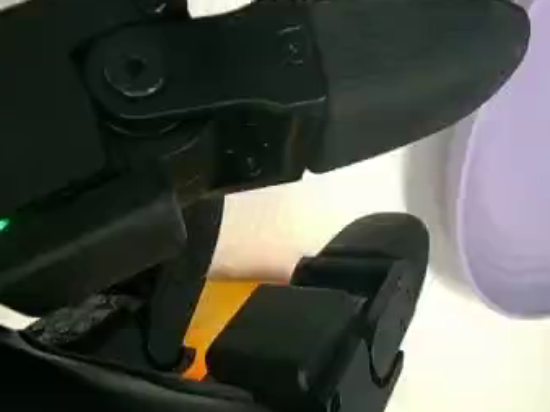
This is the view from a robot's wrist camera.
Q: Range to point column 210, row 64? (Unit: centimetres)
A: 7.7 centimetres
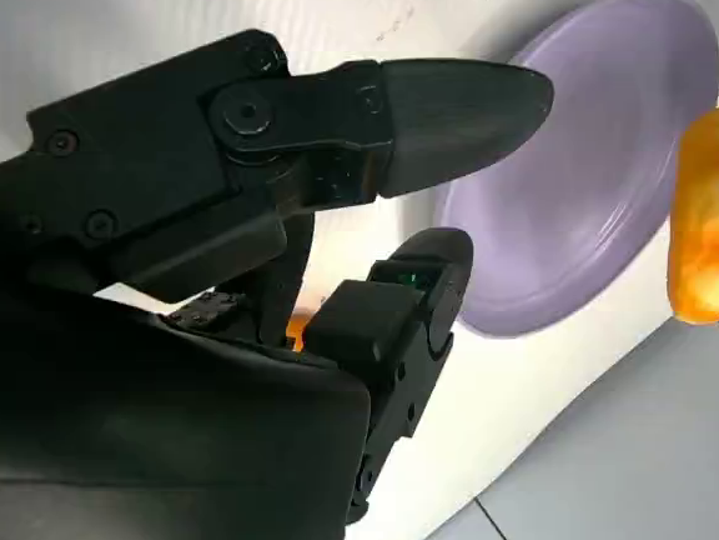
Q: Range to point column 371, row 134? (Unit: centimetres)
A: 7.8 centimetres
